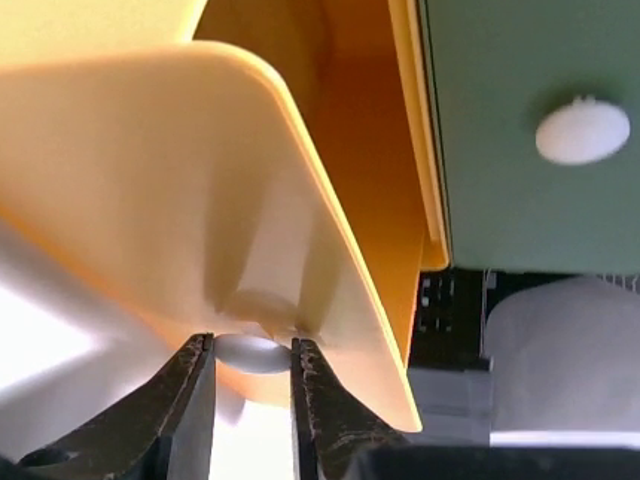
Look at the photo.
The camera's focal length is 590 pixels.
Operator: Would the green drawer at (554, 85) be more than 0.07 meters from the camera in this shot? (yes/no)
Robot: yes
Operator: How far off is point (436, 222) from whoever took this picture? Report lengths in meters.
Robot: It's roughly 0.219 meters from the lens.
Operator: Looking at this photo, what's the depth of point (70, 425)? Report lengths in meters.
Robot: I'd estimate 0.083 meters.
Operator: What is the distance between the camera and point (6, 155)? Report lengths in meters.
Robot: The camera is 0.096 meters from point (6, 155).
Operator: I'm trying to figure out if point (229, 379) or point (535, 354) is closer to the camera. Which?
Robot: Point (229, 379) is in front.
